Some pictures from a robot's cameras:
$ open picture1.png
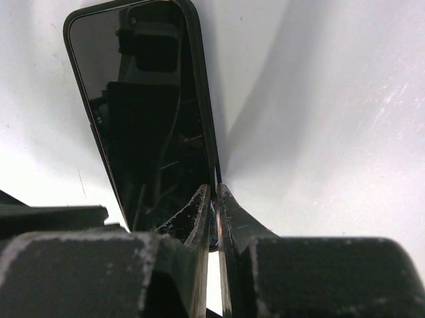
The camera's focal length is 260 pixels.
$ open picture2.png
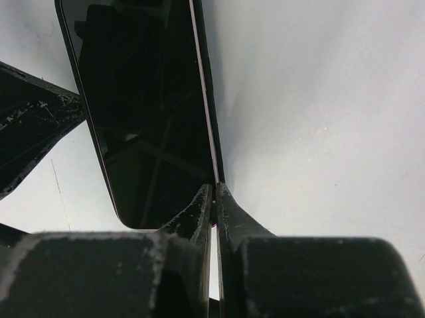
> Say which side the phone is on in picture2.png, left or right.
left
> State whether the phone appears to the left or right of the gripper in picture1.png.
left
